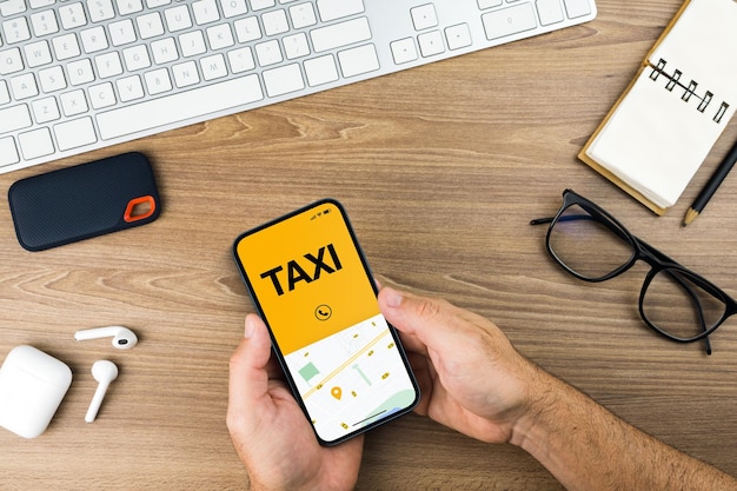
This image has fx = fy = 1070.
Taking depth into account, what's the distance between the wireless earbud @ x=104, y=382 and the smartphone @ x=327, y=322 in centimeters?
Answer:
14.9 cm
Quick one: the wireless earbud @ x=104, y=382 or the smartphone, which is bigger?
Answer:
the smartphone
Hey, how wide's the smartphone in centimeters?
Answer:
7.1 cm
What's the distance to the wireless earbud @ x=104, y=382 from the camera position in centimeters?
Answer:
69.2 cm
